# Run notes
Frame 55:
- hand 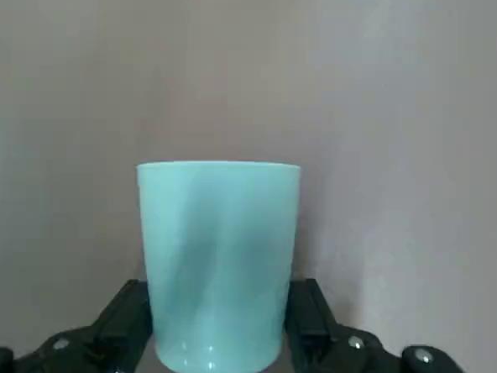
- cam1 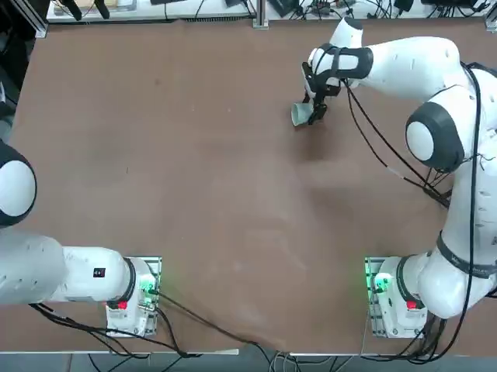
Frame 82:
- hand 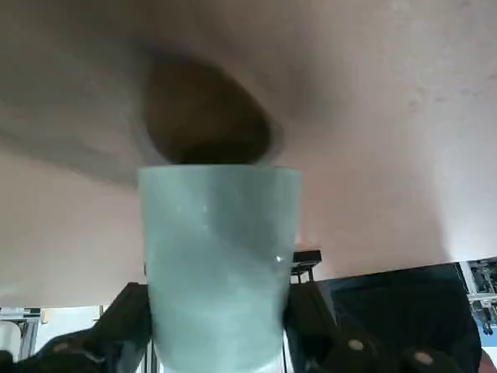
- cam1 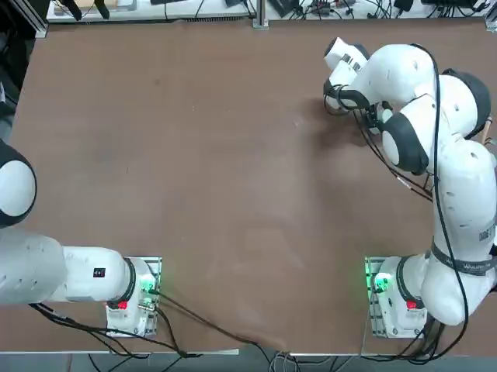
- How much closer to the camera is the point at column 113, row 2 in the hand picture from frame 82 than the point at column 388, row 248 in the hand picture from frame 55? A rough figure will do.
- 9cm
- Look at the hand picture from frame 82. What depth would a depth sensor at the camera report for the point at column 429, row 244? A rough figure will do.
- 45cm
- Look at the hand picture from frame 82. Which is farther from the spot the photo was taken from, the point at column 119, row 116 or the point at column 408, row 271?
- the point at column 408, row 271
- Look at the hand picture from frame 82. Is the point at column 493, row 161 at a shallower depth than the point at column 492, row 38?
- nope
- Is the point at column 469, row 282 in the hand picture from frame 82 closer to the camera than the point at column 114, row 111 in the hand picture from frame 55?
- nope
